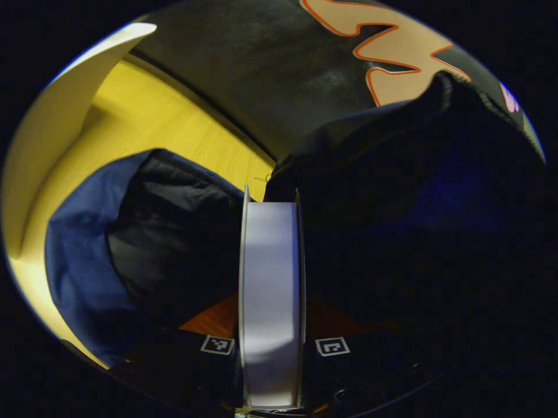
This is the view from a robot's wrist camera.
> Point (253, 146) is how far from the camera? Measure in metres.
Roughly 0.486 metres.
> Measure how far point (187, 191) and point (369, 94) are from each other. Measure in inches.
Roughly 14.4 inches.
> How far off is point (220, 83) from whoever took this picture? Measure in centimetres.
Roughly 27.5 centimetres.
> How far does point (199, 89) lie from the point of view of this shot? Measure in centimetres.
Roughly 28.9 centimetres.
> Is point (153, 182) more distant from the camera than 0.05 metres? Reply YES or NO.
YES.
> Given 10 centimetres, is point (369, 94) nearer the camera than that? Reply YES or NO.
NO.
